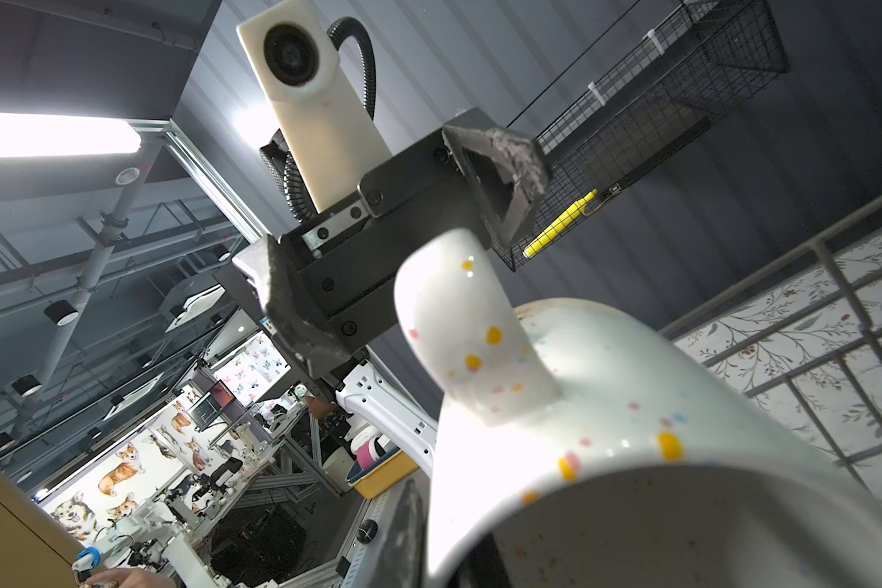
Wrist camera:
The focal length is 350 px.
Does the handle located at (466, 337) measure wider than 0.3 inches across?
Yes.
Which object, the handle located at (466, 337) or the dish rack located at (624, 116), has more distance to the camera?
The dish rack.
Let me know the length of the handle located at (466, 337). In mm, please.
34 millimeters.
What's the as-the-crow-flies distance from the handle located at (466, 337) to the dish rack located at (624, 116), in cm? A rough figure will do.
58 centimeters.
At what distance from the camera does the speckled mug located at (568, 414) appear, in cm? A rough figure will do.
6 centimeters.
